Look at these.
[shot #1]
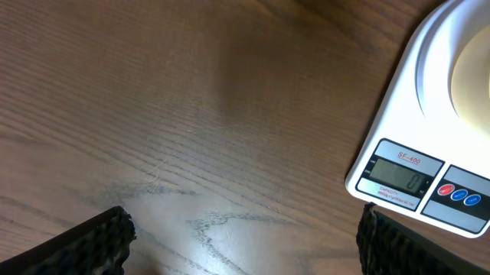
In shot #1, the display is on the right.
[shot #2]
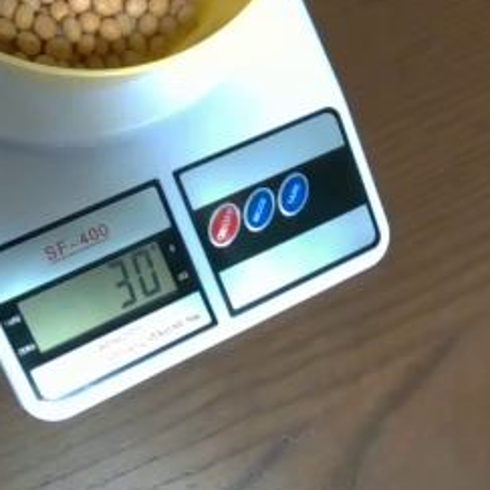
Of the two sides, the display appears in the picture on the left.
